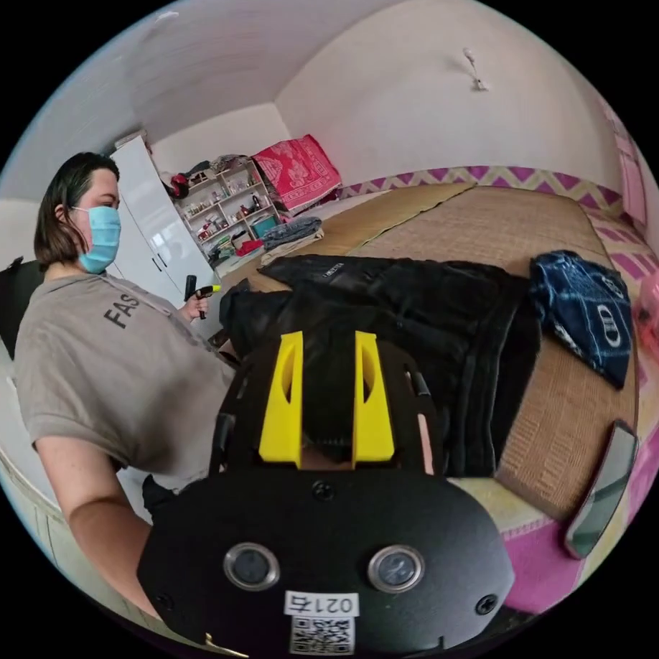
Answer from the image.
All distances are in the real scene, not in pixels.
(1) How long would a straight line from the spot at 229,233 to the spot at 343,153 be?
Solution: I get 3.42 metres.
(2) What's the camera depth reading for the spot at 343,153?
Solution: 3.75 metres or so.
(3) How far does the spot at 342,288 lie from the point of view of this shot?
Solution: It's 1.03 metres away.
(4) distance the spot at 187,182 and the spot at 293,161
Solution: Approximately 2.55 metres.
